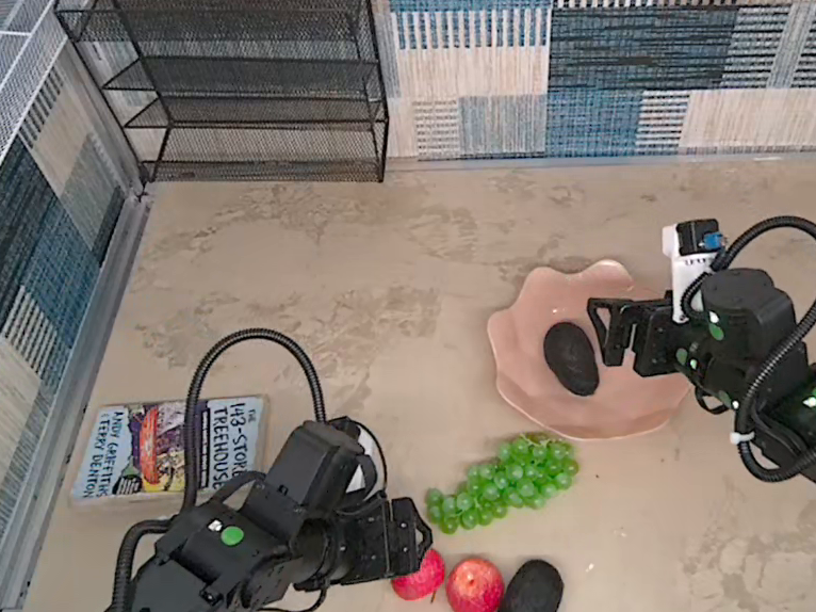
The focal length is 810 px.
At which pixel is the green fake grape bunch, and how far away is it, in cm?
(524, 472), 86.3 cm
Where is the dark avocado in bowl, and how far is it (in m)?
(569, 351), 0.948 m
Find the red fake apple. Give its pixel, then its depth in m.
(475, 588), 0.795 m
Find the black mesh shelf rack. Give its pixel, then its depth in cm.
(214, 68), 113.8 cm
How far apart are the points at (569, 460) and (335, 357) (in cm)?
32.3
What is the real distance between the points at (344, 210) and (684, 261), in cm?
59.8
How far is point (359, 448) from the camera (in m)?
0.666
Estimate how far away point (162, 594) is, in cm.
53.2
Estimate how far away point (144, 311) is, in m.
1.085
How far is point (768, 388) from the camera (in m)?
0.632
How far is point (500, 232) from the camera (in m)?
1.155
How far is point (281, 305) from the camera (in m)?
1.079
